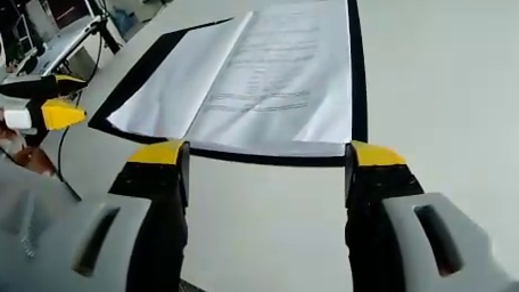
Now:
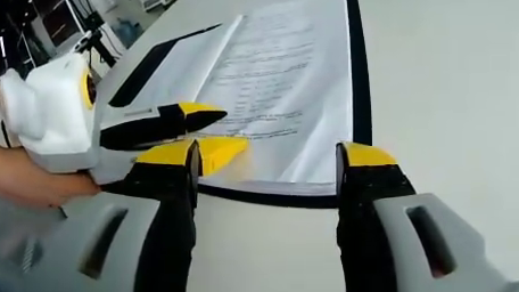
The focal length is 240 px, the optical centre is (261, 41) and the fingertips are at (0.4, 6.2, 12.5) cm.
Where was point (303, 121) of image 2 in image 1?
[311, 98]
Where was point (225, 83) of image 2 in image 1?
[241, 66]
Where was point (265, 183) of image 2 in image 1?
[276, 146]
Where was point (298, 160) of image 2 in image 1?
[308, 127]
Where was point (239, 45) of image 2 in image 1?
[251, 36]
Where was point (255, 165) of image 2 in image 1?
[268, 133]
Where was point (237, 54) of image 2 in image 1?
[250, 43]
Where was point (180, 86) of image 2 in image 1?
[196, 70]
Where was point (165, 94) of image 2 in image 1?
[181, 76]
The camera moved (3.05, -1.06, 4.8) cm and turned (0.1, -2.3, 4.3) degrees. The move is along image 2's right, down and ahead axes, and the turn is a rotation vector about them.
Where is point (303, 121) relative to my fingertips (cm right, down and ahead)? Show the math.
In image 1: (311, 98)
Lens distortion: too large to triangulate
Estimated depth ≈ 18.7 cm
Right of the camera ≈ 3.4 cm
Down from the camera ≈ 6.5 cm
From the fingertips = (right, down, depth) − fingertips = (3.4, 6.5, 18.7) − (0.4, 6.2, 12.5) = (3.0, 0.3, 6.2) cm
Would the fingertips close on that exact spot? no
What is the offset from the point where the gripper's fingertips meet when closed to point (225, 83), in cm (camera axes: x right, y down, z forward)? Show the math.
In image 1: (241, 66)
Lens distortion: small
Without the rotation = (241, 66) rotated by (-0.1, 2.3, -4.3) degrees = (253, 67)
Disparity in x = 253 − 225 = 28 px
Pixels from centre = 253 − 261 = -8 px
Depth = (focal length × move right − pixels from centre × move ahead) / disparity = (240 × 3.05 − (-8) × 4.8) / 28 = (732 − (-38.4)) / 28 = 770.4 / 28 = 27.5 cm
Right of the camera = (x − centre x) × depth / focal length = (225 − 261) × 27.5 / 240 = -4.1 cm
Down from the camera = (y − centre y) × depth / focal length = (83 − 41) × 27.5 / 240 = 4.8 cm
From the fingertips = (right, down, depth) − fingertips = (-4.1, 4.8, 27.5) − (0.4, 6.2, 12.5) = (-4.5, -1.4, 15.0) cm
Would the fingertips close on that exact spot? no
